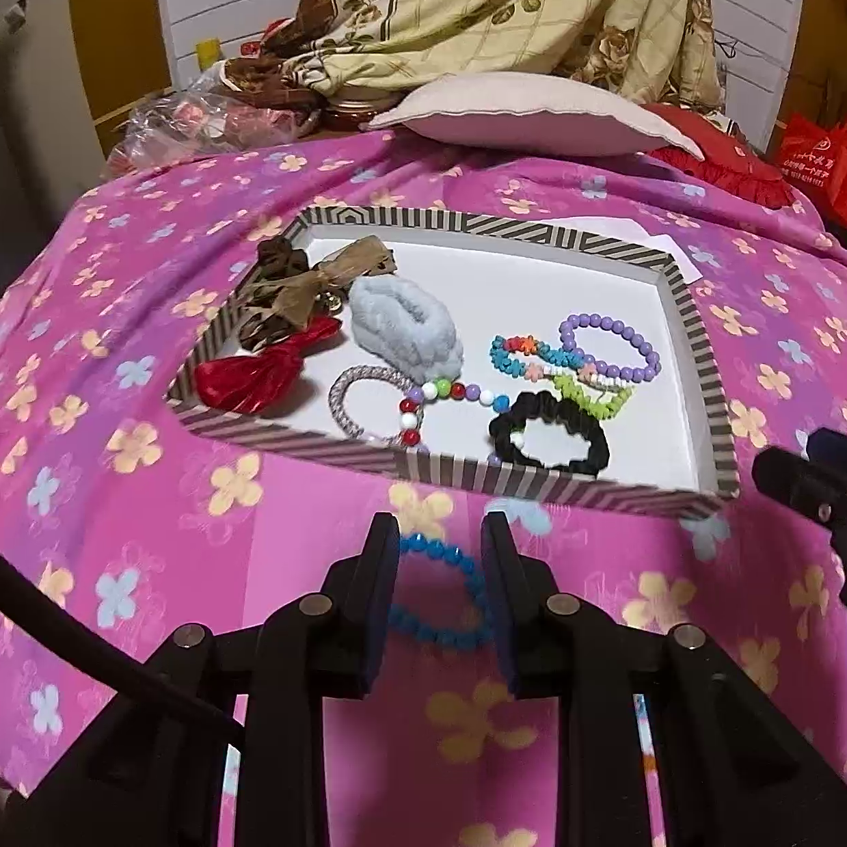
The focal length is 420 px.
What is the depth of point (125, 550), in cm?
19.2
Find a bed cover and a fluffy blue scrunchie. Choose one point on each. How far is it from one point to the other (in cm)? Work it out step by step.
Bed cover: at (147, 527), depth: about 20.2 cm
Fluffy blue scrunchie: at (401, 323), depth: about 23.0 cm
Offset in the image plane: about 19.6 cm
Depth offset = 23.0 - 20.2 = 2.8 cm
Distance = sqrt(offset in the image plane^2 + depth offset^2) = sqrt(19.6^2 + 2.8^2) = 19.8 cm
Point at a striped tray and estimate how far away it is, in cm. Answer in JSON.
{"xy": [705, 404], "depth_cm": 23.2}
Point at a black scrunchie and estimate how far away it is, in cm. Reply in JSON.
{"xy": [542, 407], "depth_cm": 23.9}
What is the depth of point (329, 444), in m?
0.205
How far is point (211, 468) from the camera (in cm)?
22.8
